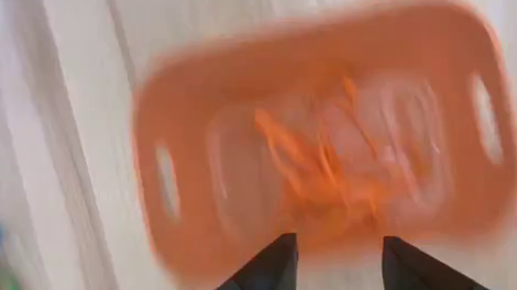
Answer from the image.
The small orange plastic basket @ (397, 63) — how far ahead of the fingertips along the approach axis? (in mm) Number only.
96
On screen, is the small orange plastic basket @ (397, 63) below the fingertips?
no
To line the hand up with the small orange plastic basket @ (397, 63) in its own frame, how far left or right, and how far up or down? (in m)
0.034 right / 0.051 up
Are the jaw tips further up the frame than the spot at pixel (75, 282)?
yes
